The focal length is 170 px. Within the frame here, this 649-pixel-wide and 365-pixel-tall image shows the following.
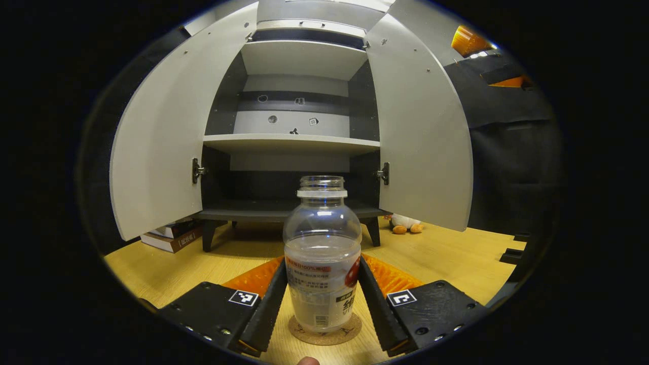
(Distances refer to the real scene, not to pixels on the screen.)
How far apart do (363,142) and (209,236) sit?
47.8cm

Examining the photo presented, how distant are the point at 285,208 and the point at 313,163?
26.2 cm

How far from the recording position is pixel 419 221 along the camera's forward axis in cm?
50.9

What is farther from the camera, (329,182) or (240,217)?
(240,217)

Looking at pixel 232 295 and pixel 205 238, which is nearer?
pixel 232 295

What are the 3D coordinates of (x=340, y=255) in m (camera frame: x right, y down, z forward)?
(0.011, 0.054, 0.101)

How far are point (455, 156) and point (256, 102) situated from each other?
68.7 centimetres

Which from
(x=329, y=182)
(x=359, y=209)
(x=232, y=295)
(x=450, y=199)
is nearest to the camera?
(x=232, y=295)

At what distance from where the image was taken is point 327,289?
0.320 ft

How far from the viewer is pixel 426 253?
0.346 m

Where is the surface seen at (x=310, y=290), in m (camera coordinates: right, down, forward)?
(-0.011, 0.091, 0.099)

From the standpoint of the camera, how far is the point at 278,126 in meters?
0.578

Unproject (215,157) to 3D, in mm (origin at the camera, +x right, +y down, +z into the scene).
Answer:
(-317, -92, 391)

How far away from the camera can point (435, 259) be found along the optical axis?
0.306 metres

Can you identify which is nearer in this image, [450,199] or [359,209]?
[450,199]

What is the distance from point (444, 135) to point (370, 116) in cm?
29.7

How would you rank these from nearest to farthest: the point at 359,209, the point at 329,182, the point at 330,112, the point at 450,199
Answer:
1. the point at 329,182
2. the point at 450,199
3. the point at 359,209
4. the point at 330,112

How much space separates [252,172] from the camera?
555 mm

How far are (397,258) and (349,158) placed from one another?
44.7 centimetres

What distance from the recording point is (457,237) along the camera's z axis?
1.334ft

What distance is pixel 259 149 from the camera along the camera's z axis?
45.3 cm

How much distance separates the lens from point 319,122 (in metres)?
0.618

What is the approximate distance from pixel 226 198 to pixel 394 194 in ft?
1.706
